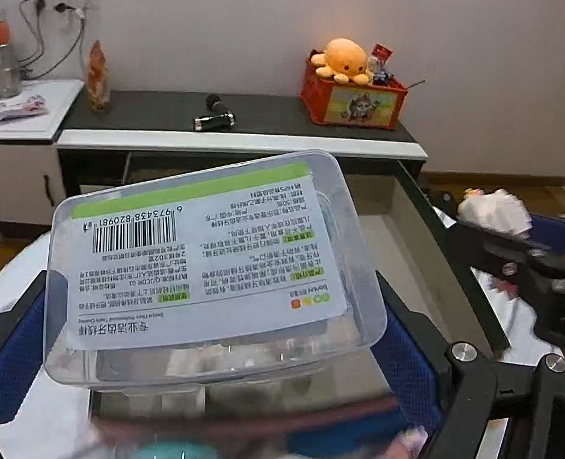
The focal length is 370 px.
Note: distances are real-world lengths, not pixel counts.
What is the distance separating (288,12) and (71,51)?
766 millimetres

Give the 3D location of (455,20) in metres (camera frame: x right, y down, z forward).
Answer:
(0.764, -0.801, 1.239)

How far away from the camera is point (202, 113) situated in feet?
3.66

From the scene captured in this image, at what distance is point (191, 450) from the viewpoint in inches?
6.70

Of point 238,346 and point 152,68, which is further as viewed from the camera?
point 152,68

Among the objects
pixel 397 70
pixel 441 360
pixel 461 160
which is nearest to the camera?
pixel 441 360

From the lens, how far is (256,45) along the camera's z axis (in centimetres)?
116.4

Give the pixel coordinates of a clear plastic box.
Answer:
[210, 262]

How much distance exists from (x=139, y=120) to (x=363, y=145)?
0.71m

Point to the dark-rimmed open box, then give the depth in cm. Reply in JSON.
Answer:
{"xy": [451, 256], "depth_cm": 15.4}

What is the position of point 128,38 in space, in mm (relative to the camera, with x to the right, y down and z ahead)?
(-498, -632, 1033)

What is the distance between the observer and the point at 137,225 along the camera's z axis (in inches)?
3.65

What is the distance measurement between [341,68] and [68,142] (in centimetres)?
86.0

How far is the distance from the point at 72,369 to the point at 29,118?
1107 millimetres

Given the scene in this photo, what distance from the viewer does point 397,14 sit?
118.5 cm

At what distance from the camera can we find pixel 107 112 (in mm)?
1023

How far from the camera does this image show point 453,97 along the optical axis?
59.25 inches

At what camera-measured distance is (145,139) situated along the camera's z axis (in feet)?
3.14

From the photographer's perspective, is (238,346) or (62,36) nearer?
(238,346)
